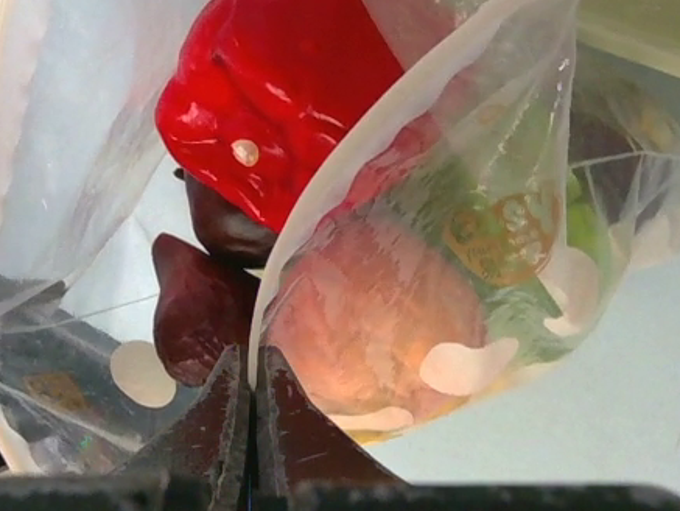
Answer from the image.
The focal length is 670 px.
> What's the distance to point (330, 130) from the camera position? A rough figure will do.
0.16m
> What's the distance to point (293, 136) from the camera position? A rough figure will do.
0.17m
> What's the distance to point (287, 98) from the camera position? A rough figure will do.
0.16m
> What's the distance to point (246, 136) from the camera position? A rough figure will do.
0.17m
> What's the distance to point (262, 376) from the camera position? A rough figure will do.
0.12m
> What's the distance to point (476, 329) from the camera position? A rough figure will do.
0.18m
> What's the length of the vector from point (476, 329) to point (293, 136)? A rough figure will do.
0.07m
